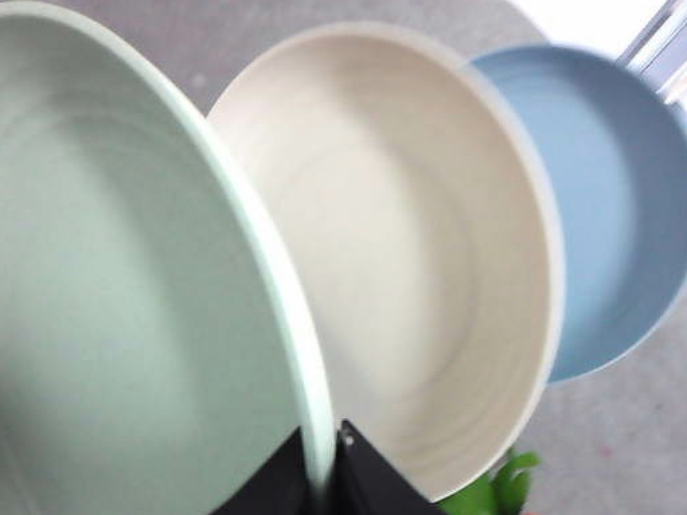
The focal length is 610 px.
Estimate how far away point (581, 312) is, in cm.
35.4
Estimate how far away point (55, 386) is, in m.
0.200
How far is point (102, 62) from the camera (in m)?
0.139
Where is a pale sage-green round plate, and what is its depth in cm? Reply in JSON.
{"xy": [105, 347], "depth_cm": 18.3}
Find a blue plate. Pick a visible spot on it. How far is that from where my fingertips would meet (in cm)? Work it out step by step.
Where the fingertips would meet: pixel (325, 441), depth ≈ 13.3 cm
Blue plate: pixel (616, 152), depth ≈ 34.2 cm
Forward = object depth − fingertip depth = 34.2 − 13.3 = 20.9 cm
Right of the fingertips ≈ 16.2 cm
Down from the fingertips ≈ -11.9 cm
Distance = √(forward² + right² + down²) = √(20.9² + 16.2² + (-11.9)²) = 29.0 cm
